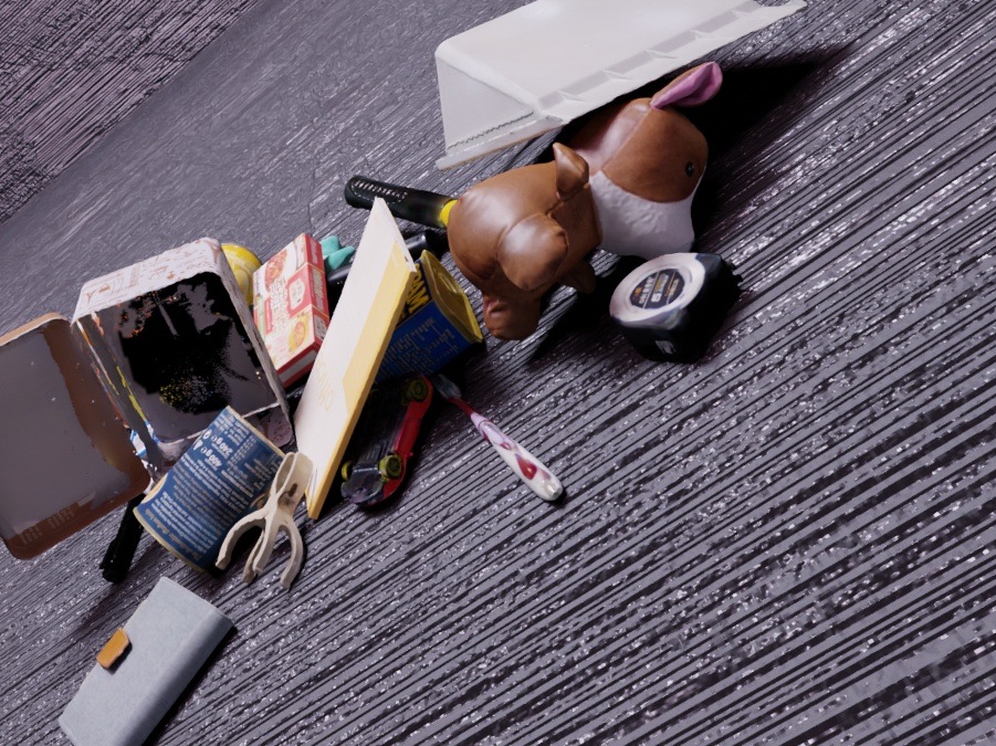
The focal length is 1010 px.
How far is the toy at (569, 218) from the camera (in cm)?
67.4
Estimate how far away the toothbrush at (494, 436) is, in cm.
66.5
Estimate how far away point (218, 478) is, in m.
0.750
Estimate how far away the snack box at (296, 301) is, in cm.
95.7
